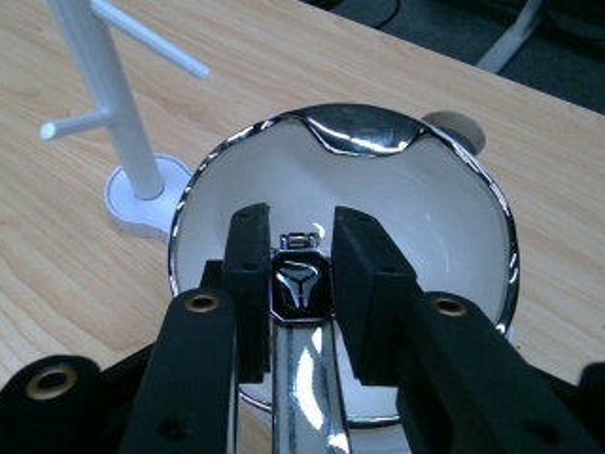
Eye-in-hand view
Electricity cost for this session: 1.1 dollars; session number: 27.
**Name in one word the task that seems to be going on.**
Grasping

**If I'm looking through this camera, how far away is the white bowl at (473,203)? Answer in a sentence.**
From the lens, the white bowl at (473,203) is about 0.169 metres away.

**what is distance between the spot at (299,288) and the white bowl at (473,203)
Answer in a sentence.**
The distance of the spot at (299,288) from the white bowl at (473,203) is about 0.100 metres.

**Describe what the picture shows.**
A black gripper holds a shiny silver object with a dark octagonal face above a chrome-rimmed white bowl, with a white pegged stand nearby on a wooden table.

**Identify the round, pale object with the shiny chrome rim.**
It is a white bowl with a silver-coloured rim.

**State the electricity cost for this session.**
1.1 dollars

